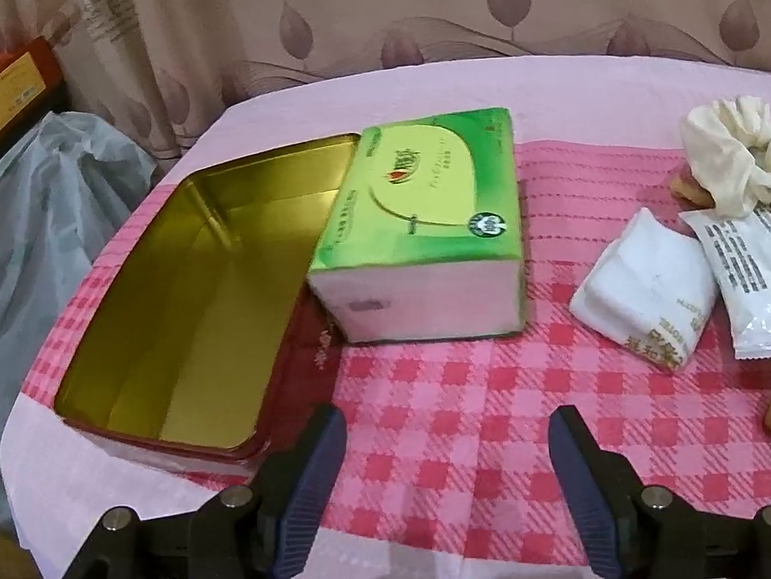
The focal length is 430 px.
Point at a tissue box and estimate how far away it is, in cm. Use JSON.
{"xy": [419, 252], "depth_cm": 19.8}
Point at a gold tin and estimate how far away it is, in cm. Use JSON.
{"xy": [208, 350], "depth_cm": 26.5}
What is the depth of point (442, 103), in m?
0.415
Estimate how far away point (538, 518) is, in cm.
16.6
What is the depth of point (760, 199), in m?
0.192
